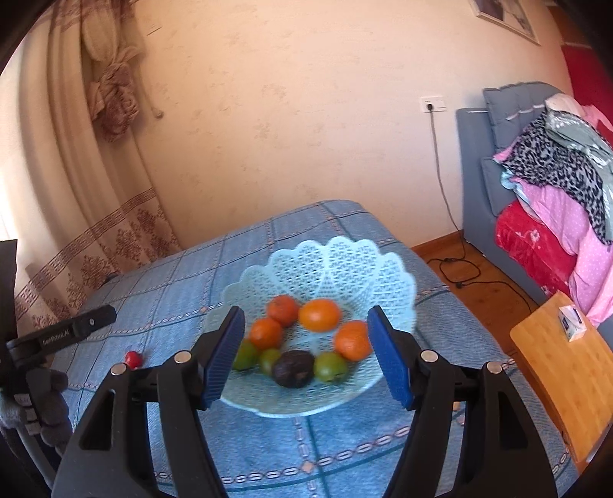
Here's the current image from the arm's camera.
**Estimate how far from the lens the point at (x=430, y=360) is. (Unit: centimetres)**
The depth is 6.9 centimetres.

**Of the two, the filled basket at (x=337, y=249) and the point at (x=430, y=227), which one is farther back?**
My answer is the point at (x=430, y=227).

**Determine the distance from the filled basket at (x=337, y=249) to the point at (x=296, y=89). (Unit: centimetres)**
My estimate is 96.9 centimetres.

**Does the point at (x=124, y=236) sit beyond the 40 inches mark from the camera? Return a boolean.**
False

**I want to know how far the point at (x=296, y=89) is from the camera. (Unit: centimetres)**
90.4 centimetres.

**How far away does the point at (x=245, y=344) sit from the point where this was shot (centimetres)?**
The depth is 20.6 centimetres.

